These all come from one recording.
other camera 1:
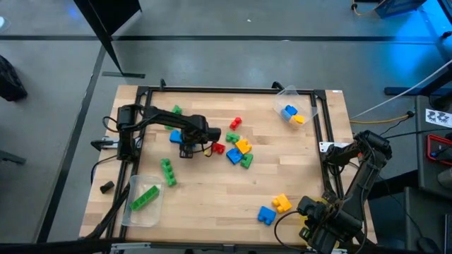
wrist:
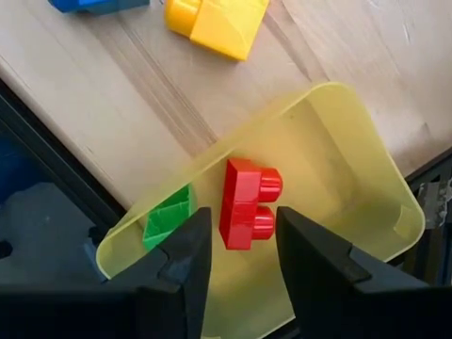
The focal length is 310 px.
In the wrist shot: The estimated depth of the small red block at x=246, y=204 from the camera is 218 millimetres.
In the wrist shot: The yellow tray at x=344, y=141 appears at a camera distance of 231 millimetres.
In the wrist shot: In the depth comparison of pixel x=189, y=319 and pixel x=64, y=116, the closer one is pixel x=189, y=319.
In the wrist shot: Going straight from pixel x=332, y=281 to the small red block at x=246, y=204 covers 149 millimetres.
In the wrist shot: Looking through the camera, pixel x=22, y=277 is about 1122 millimetres away.
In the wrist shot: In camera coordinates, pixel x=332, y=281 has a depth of 70 millimetres.
